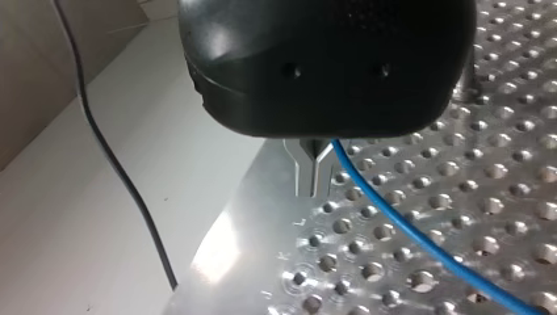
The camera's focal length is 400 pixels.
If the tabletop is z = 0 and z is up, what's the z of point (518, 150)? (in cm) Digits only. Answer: 0.0
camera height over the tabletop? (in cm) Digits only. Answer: 15.3
